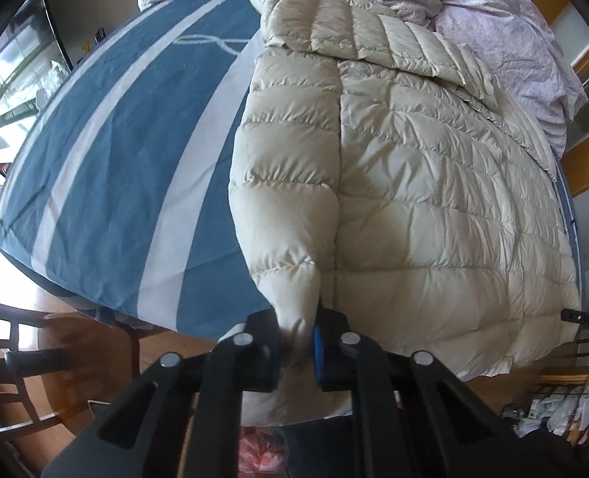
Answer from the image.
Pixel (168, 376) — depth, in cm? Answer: ~5.6 centimetres
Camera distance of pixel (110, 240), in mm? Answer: ~129 millimetres
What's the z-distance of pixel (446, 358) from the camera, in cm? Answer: ~11.5 centimetres
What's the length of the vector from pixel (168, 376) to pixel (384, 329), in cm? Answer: ~10.8 centimetres
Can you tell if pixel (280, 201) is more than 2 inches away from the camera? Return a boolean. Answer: True
